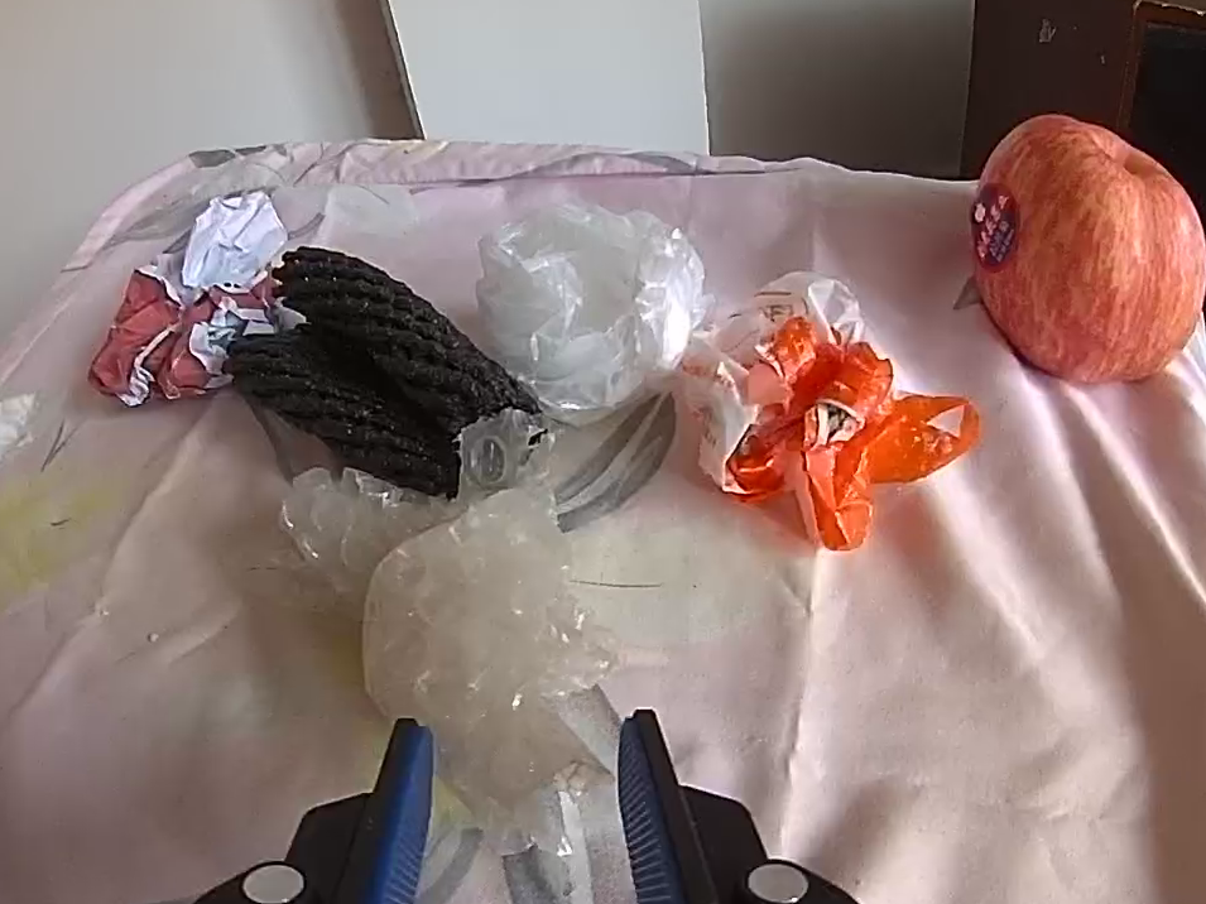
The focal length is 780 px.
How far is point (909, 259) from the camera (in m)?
0.226
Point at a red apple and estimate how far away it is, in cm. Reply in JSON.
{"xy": [1090, 244], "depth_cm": 15.4}
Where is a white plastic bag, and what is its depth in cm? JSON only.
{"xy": [585, 296], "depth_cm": 18.1}
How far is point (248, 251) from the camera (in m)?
0.255
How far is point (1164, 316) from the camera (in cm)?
15.4
